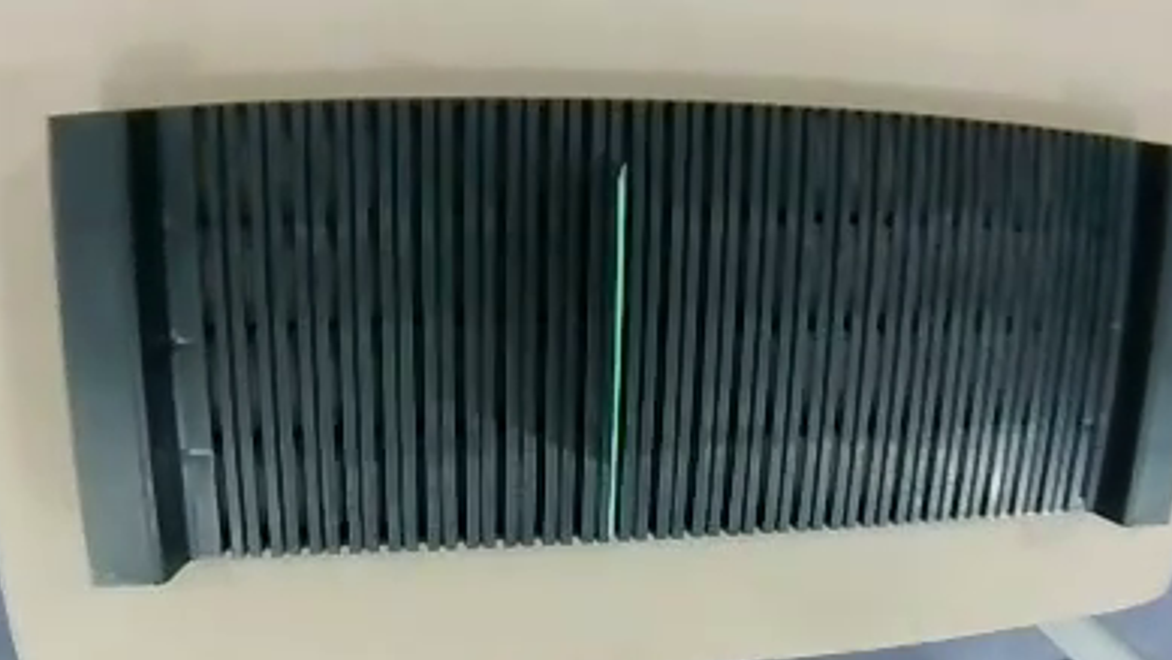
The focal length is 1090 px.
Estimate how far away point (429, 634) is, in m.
0.473
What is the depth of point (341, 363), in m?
0.408
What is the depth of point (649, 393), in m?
0.430
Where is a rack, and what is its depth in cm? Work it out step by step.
Pixel: (302, 326)
Endpoints: (624, 101), (653, 537)
Apparent span = √((653 - 624)² + (537 - 101)²) = 437 px
True span ≈ 17.7 cm
Distance = focal length × true span / apparent span = 1090 × 17.7 / 437 = 44.1 cm
